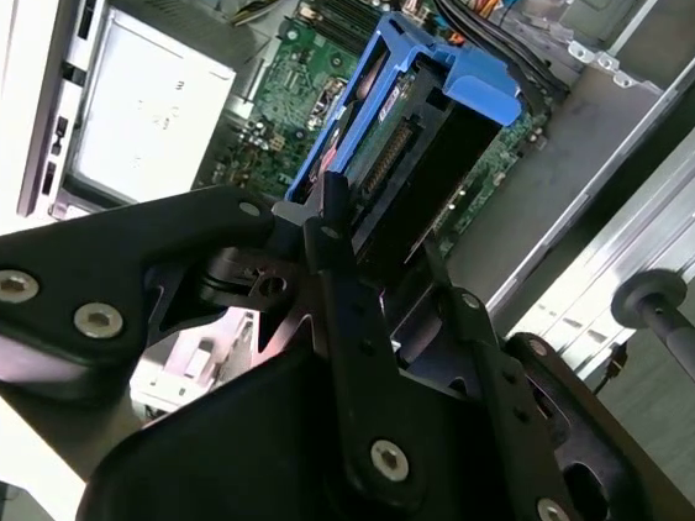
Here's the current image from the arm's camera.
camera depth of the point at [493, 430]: 3.2 inches
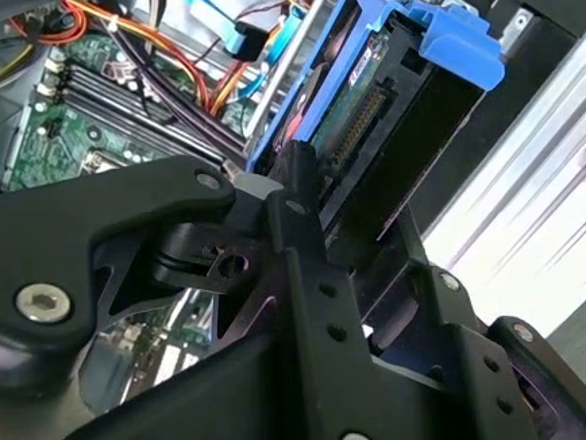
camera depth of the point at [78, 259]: 3.0 inches
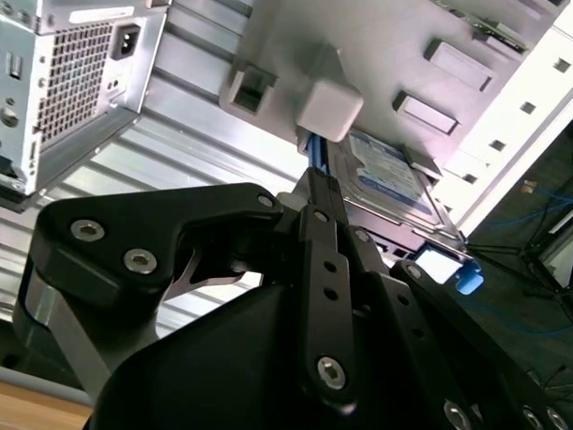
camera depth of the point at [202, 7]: 11.8 inches
